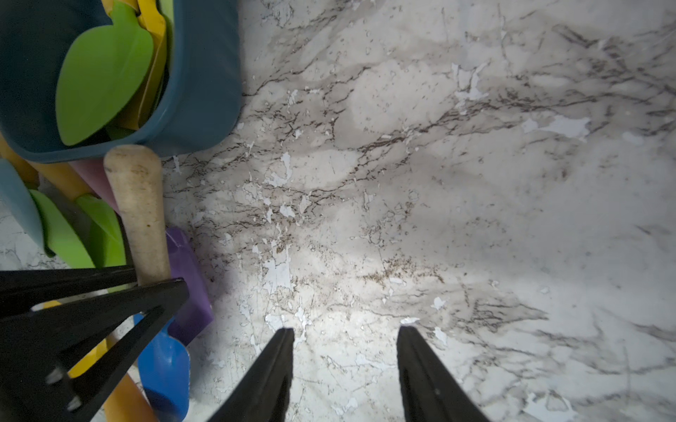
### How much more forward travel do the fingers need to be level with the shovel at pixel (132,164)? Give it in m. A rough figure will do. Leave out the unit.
0.04

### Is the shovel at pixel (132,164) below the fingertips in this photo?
no

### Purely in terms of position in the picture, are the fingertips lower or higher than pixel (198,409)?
higher

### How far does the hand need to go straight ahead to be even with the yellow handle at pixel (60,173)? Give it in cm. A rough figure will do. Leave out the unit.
13

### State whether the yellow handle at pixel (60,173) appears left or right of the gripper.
left

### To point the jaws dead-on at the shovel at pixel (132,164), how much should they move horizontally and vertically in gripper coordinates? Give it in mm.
left: 91 and up: 58

